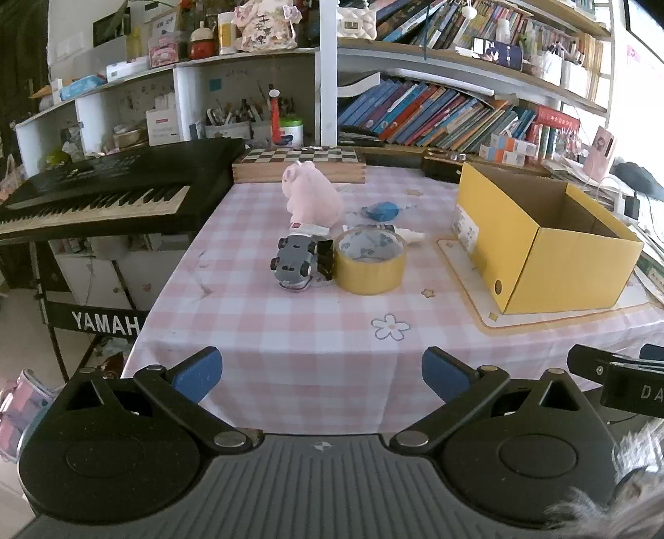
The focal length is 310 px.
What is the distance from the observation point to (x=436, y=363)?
0.117m

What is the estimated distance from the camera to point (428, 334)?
303 mm

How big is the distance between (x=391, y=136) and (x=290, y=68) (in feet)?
1.331

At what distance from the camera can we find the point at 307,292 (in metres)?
0.356

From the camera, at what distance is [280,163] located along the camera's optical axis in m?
0.623

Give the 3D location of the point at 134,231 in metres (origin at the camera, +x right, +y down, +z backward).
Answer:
(-0.367, -0.087, -0.529)

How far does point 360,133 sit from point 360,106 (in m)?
0.077

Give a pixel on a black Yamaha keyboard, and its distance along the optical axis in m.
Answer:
(104, 199), 0.584 m

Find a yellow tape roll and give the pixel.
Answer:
[370,262]

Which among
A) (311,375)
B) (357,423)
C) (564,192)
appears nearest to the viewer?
(311,375)

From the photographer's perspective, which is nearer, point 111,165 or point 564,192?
point 564,192

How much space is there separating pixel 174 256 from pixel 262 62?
737 millimetres

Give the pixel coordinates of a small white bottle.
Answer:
(409,235)

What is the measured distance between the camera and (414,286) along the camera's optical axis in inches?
14.34

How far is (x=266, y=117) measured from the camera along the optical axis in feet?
2.823

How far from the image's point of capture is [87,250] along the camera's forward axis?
98.1cm

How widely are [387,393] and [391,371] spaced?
42 mm

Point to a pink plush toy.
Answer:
[310, 194]

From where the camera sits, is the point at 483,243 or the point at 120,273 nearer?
the point at 483,243

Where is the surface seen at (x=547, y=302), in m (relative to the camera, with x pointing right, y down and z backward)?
(0.280, 0.033, -0.308)

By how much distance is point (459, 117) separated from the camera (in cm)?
74.7

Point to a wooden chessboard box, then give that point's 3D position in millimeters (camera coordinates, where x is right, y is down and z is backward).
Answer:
(339, 175), at (39, -213, -632)

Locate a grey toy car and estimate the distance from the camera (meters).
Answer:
[294,260], 0.340 meters
